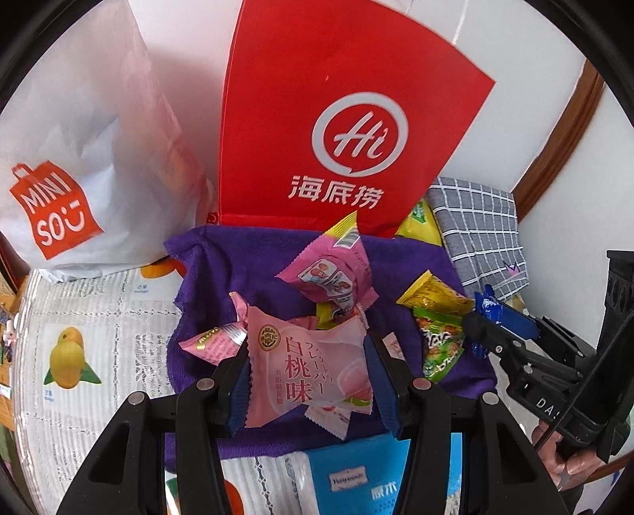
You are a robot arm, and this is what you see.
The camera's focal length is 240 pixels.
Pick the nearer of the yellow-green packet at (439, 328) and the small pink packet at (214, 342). The small pink packet
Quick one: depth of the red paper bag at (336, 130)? 167 mm
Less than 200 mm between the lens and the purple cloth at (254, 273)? No
